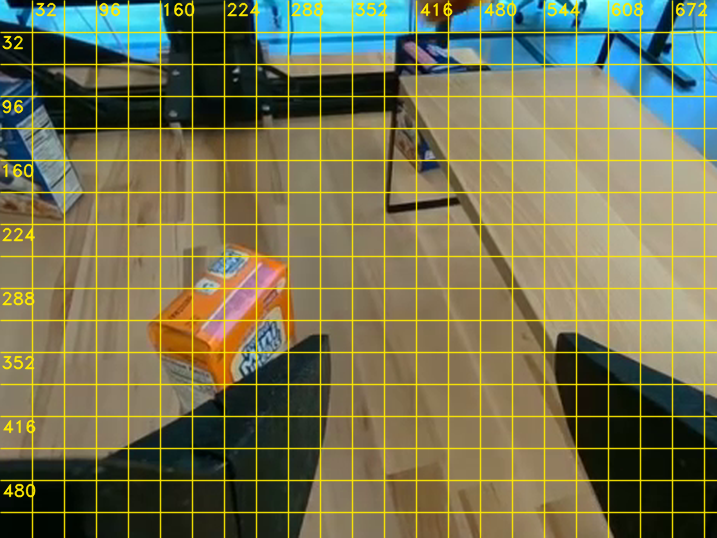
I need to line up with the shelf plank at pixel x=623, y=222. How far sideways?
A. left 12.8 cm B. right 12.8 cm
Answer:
B.
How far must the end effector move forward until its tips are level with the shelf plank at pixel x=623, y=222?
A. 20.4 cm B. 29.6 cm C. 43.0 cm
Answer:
A.
